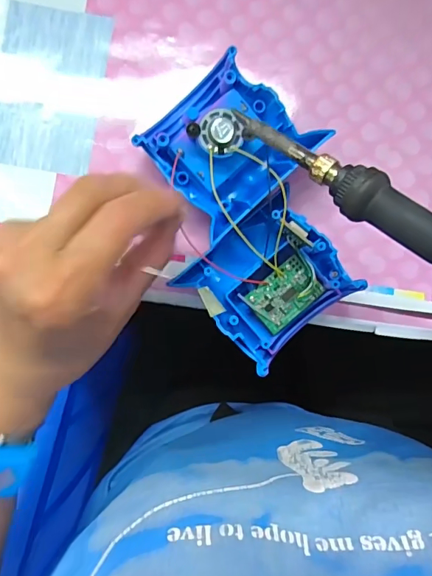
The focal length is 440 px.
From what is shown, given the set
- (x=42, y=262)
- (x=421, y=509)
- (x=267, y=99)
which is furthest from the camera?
(x=267, y=99)

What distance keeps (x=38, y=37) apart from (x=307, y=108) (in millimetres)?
185

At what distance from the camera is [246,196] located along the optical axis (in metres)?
0.285

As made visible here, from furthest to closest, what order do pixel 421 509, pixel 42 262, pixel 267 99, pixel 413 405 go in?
pixel 413 405 → pixel 267 99 → pixel 421 509 → pixel 42 262

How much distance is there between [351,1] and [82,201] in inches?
9.17

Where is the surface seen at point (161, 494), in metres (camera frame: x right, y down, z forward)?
(-0.030, 0.112, 0.240)

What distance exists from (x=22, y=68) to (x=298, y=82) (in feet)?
0.603

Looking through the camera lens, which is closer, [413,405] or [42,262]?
[42,262]

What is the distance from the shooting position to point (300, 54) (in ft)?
0.968

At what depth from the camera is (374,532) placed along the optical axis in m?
0.222

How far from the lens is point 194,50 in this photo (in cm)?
29.5

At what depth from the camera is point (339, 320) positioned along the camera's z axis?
0.298m

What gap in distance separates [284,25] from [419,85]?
99 millimetres

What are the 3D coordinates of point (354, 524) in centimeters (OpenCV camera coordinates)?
(7.1, 12.1, 22.6)

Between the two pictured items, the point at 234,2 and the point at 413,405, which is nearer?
the point at 234,2

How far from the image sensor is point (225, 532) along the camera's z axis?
0.212m

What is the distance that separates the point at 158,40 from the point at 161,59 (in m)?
0.013

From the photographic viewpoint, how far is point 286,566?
0.668 feet

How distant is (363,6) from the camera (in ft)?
0.964

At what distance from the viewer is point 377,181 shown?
184 mm

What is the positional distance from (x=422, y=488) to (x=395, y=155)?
8.07 inches

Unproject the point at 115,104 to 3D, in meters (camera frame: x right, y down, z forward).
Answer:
(-0.067, -0.122, 0.294)

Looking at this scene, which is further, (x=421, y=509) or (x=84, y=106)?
(x=84, y=106)
